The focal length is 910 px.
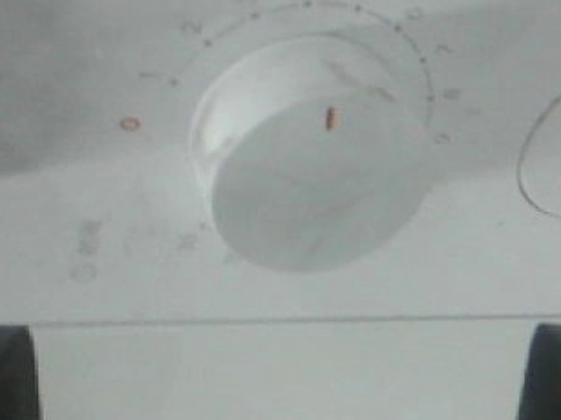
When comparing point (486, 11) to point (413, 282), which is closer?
point (486, 11)

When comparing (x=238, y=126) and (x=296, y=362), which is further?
(x=296, y=362)

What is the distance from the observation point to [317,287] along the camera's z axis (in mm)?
180

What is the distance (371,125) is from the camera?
0.14 m

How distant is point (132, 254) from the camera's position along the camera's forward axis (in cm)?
16.3

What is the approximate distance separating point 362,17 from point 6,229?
6.9 centimetres

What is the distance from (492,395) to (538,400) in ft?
0.36

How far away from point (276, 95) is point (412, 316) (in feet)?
0.24

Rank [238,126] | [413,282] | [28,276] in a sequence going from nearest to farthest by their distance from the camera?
[238,126] → [28,276] → [413,282]

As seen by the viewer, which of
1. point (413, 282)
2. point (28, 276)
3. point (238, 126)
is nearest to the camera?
point (238, 126)

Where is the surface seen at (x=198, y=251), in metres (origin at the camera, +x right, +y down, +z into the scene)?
(-0.015, 0.007, 0.166)

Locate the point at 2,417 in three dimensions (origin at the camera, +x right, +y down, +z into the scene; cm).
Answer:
(-3.2, 2.4, 10.8)

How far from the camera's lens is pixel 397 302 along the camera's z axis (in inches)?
7.44

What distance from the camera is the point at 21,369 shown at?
0.12m

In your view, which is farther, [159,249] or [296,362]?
[296,362]

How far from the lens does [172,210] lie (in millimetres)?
159

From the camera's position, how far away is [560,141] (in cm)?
17.2

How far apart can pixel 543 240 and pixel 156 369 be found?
0.272 feet

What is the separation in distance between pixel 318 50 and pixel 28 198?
0.05m

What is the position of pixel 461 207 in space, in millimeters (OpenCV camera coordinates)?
(35, -1, 176)

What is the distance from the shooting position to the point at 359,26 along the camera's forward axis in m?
0.15

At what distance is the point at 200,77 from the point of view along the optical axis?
14.4 cm
